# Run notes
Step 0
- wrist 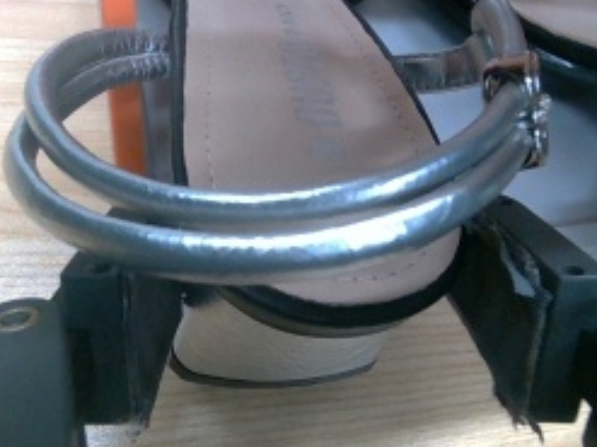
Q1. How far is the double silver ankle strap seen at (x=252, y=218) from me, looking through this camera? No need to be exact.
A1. I'd say 7cm.

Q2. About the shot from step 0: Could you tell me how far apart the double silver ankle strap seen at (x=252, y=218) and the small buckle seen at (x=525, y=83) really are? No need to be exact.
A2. Straight line: 5cm.

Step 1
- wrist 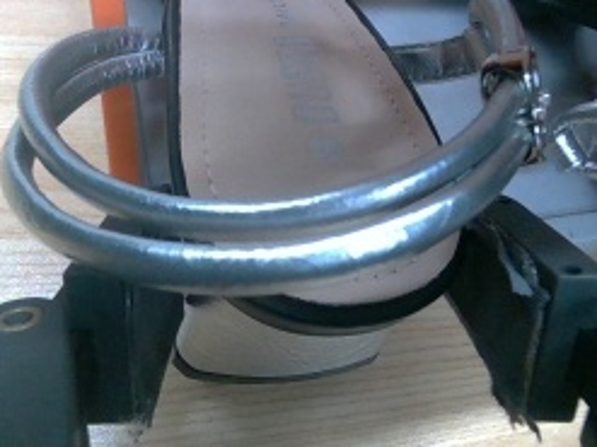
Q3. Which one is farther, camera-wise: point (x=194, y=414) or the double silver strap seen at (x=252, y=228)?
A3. My answer is point (x=194, y=414).

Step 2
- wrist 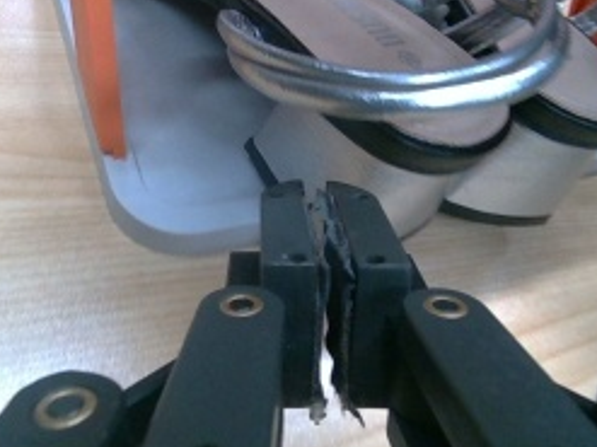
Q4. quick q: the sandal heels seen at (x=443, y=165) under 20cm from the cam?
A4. yes

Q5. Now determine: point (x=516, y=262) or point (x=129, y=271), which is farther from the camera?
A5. Point (x=516, y=262) is farther.

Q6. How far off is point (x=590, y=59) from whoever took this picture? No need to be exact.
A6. Roughly 16cm from the viewpoint.

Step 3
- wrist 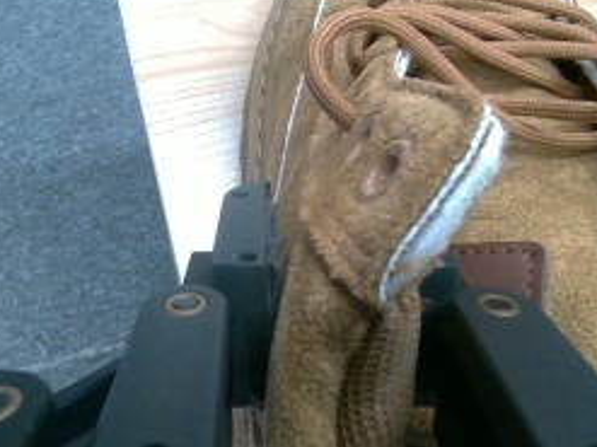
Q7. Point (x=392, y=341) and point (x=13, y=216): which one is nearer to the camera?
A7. Point (x=392, y=341) is nearer.

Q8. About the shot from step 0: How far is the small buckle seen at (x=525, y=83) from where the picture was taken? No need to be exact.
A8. The small buckle seen at (x=525, y=83) sits about 9cm away.

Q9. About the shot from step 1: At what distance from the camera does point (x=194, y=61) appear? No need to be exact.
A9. It's 10cm away.

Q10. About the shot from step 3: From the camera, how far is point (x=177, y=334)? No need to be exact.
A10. 7cm.

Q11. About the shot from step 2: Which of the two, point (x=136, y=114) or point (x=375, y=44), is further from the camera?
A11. Point (x=136, y=114), I'd say.

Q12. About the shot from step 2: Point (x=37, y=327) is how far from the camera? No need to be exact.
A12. Roughly 13cm.

